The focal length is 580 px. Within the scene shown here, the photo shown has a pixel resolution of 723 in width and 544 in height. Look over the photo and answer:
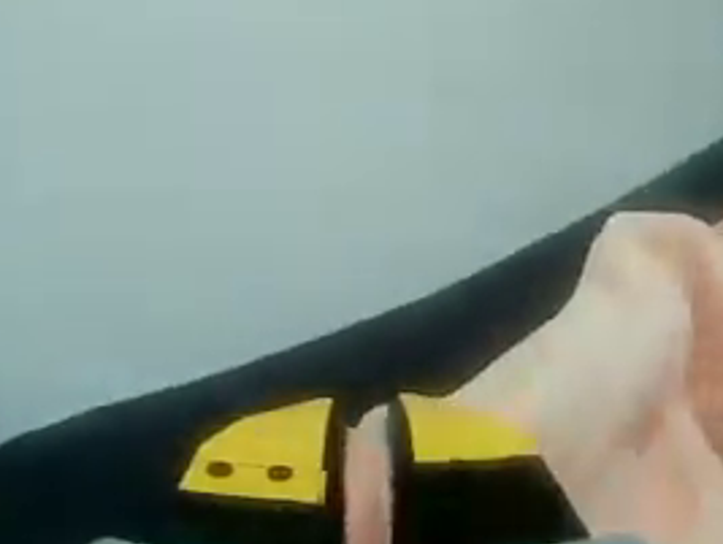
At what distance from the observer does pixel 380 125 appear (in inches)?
26.12

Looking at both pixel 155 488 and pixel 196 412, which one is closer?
pixel 155 488

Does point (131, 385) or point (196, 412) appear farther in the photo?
point (131, 385)

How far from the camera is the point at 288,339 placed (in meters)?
0.70

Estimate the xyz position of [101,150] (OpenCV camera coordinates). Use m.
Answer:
(-0.299, -0.129, 0.601)

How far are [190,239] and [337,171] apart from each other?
0.620 ft

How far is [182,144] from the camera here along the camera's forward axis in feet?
2.04

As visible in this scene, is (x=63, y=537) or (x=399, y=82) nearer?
(x=63, y=537)

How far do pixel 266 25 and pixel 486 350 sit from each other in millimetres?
428

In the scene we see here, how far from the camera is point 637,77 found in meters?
0.73

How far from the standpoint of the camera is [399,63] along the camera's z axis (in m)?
0.65

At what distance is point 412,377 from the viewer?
512mm

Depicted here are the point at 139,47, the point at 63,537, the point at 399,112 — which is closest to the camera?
the point at 63,537

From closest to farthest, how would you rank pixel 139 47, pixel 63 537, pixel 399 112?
pixel 63 537 < pixel 139 47 < pixel 399 112

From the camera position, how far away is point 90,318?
2.109 feet

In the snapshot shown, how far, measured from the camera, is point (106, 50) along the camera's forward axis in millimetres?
576

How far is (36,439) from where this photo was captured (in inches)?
24.45

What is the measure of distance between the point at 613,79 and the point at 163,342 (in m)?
0.69

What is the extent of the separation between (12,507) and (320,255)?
0.45 m

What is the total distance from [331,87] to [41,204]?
0.37 meters

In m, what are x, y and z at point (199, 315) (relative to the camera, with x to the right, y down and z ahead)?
(-0.192, 0.056, 0.670)

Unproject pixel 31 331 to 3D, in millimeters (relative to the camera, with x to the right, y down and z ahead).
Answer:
(-405, 92, 630)

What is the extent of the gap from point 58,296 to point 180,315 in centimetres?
15.3
